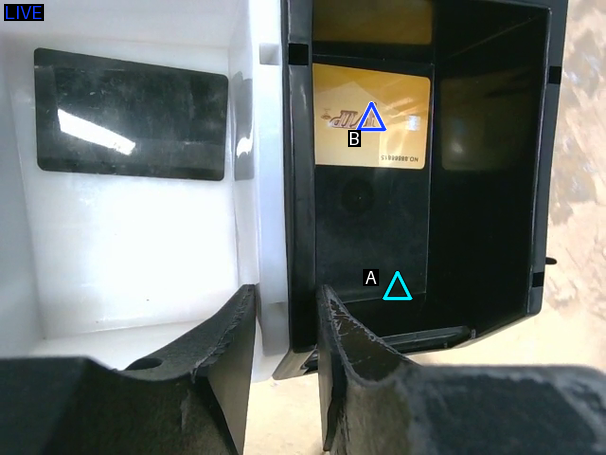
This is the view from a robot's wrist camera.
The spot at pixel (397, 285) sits two hundred thirty-nine millimetres from the camera.
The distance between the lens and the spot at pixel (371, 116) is two hundred sixteen millimetres.
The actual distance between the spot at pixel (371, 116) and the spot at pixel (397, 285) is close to one hundred seven millimetres.
